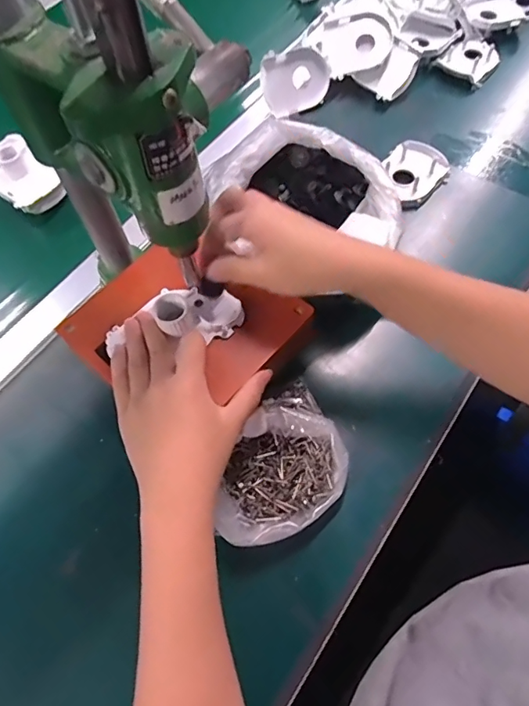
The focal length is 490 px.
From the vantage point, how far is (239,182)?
0.436 meters

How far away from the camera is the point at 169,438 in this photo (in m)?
0.311

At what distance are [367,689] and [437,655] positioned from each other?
0.297 ft

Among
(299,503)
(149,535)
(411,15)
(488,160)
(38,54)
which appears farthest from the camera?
(411,15)

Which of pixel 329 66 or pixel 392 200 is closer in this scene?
pixel 392 200

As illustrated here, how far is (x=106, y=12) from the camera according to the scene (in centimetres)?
19.5

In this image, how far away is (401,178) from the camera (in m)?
0.539

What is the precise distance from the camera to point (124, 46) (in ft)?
0.681

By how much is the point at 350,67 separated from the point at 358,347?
0.358m

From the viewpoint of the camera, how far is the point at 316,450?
1.287 feet

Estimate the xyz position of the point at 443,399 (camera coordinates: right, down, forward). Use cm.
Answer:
(15.5, 4.0, 42.1)

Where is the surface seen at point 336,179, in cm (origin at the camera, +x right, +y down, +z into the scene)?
(7.1, -17.0, 47.7)

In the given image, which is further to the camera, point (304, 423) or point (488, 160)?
point (488, 160)

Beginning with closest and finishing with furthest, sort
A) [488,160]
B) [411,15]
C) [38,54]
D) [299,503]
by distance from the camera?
1. [38,54]
2. [299,503]
3. [488,160]
4. [411,15]

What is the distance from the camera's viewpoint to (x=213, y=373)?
36.9 centimetres

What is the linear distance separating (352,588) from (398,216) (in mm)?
312

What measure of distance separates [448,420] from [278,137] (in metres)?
0.310

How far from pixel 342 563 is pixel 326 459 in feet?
0.259

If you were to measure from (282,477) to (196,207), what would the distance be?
0.215 metres

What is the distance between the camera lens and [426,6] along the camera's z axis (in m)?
0.639

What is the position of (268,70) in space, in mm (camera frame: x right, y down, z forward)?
(5, -331, 568)

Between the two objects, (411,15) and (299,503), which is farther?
(411,15)

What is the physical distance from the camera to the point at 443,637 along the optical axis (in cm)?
36.9
